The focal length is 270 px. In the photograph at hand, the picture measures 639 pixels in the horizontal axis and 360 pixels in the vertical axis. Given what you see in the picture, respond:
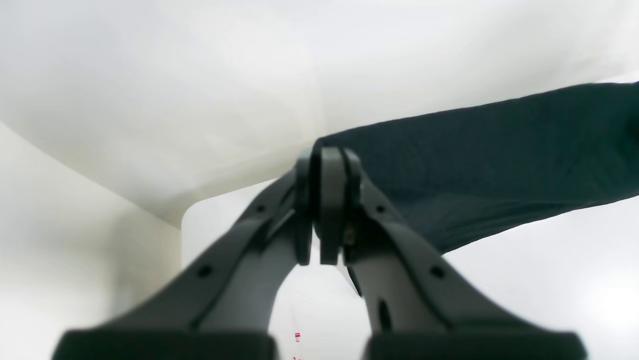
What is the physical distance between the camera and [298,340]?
0.493 m

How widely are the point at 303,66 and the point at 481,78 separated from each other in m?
0.450

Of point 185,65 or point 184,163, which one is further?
point 184,163

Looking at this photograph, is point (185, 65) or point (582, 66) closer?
point (185, 65)

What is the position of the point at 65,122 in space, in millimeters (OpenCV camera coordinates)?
(-511, -118, 527)

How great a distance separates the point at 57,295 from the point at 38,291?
0.103ft

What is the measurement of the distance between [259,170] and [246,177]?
46mm

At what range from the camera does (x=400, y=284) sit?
67 millimetres

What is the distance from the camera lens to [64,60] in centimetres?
44.2

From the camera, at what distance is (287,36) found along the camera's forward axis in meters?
0.490

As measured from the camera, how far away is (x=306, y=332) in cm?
49.7

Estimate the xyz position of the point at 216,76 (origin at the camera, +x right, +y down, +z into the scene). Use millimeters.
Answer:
(-210, -205, 523)

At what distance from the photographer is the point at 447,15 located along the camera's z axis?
520 millimetres

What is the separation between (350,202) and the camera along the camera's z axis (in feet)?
0.323

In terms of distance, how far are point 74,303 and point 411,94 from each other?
831mm

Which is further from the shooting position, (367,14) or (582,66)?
(582,66)

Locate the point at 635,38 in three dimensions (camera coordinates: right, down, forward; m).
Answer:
(0.781, -0.362, 0.659)

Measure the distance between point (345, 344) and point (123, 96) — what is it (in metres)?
0.617

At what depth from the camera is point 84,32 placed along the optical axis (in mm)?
417

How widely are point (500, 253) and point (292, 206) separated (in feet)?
1.804

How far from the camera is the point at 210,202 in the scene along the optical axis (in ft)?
2.195
